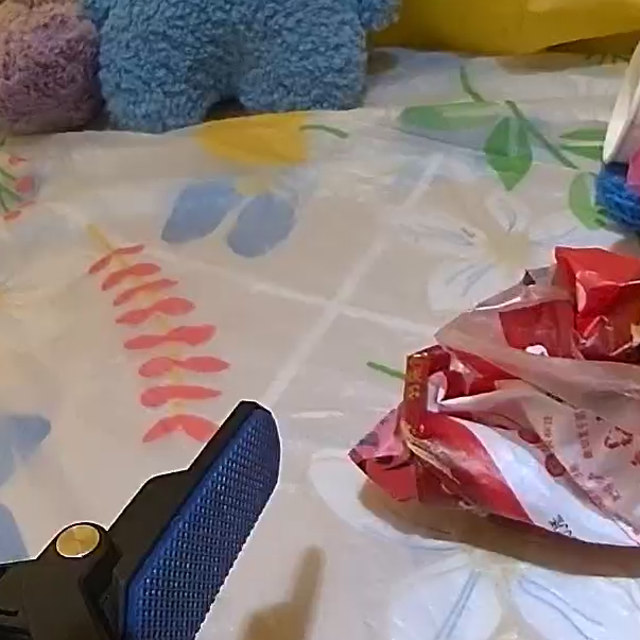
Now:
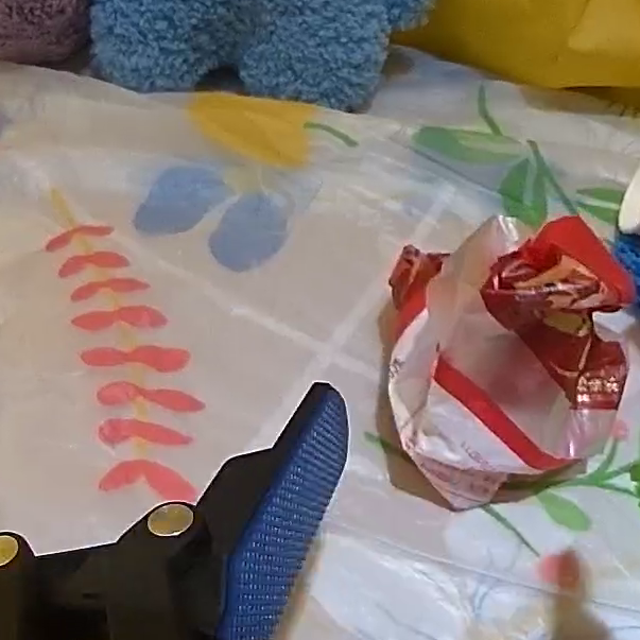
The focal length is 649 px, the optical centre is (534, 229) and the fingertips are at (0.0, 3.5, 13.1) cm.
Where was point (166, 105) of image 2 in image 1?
[179, 138]
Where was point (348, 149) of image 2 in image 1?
[341, 140]
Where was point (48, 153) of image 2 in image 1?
[82, 197]
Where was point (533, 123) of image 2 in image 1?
[513, 87]
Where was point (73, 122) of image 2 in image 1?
[101, 169]
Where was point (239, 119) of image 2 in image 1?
[243, 136]
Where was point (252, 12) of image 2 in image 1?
[236, 43]
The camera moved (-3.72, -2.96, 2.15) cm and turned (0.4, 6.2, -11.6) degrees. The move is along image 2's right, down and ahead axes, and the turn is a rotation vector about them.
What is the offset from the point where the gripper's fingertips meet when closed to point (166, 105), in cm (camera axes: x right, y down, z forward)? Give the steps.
Match in image 1: (179, 138)
Lens distortion: noticeable, but triangulation still works here
With the camera's turn undone = (179, 138) rotated by (-0.4, -6.2, 11.6) degrees = (110, 55)
Shift in x = 110 - 166 = -56 px
Pixels from centre = 110 - 534 = -424 px
Depth = (focal length × move right - pixels from centre × move ahead) / shift = (649 × (-3.72) - (-424) × 2.15) / (-56) = (-2414.28 - (-911.6)) / (-56) = -1502.68 / (-56) = 26.8 cm
Right of the camera ≈ -17.5 cm
Down from the camera ≈ -5.9 cm
Offset = (right, down, depth) - fingertips = (-17.5, -5.9, 26.8) - (0.0, 3.5, 13.1) = (-17.5, -9.4, 13.7) cm
Between the fingers? no
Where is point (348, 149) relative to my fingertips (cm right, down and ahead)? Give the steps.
Match in image 1: (341, 140)
Lens distortion: small
With the camera's turn undone = (341, 140) rotated by (-0.4, -6.2, 11.6) degrees = (285, 96)
Shift in x = 285 - 348 = -63 px
Pixels from centre = 285 - 534 = -249 px
Depth = (focal length × move right - pixels from centre × move ahead) / shift = (649 × (-3.72) - (-249) × 2.15) / (-63) = (-2414.28 - (-535.35)) / (-63) = -1878.93 / (-63) = 29.8 cm
Right of the camera ≈ -8.9 cm
Down from the camera ≈ -3.8 cm
Offset = (right, down, depth) - fingertips = (-8.9, -3.8, 29.8) - (0.0, 3.5, 13.1) = (-8.9, -7.3, 16.7) cm
Between the fingers? no
